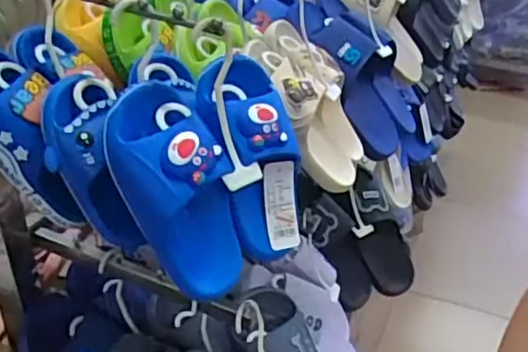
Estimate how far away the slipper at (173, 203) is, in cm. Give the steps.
Opposite edges: (127, 88), (235, 286)
Physical span across the view ≈ 21.7 cm
Span in pixels = √((235 − 127)² + (286 − 88)²) = 226 px
Focal length ≈ 620 px
Depth = focal length × physical span ÷ span in pixels = 620 × 21.7 ÷ 226 = 59.5 cm
